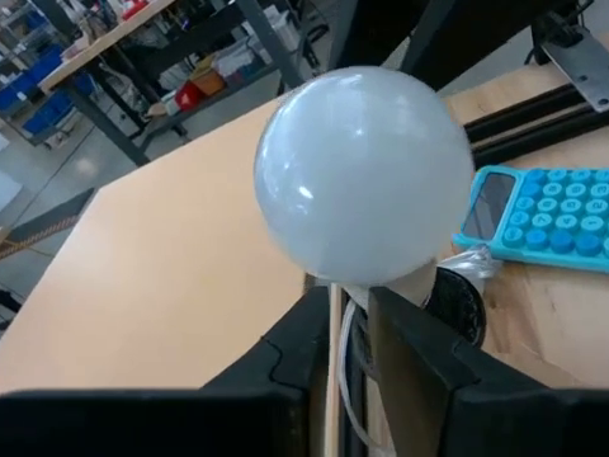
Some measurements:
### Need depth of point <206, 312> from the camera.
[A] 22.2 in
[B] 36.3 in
[A] 22.2 in

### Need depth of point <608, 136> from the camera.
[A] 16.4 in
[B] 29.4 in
[A] 16.4 in

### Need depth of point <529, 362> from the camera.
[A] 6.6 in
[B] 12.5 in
[B] 12.5 in

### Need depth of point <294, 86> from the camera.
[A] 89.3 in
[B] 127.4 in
[A] 89.3 in

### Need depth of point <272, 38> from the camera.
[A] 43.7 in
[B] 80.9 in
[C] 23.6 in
[B] 80.9 in

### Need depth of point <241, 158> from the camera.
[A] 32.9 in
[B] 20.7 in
[A] 32.9 in

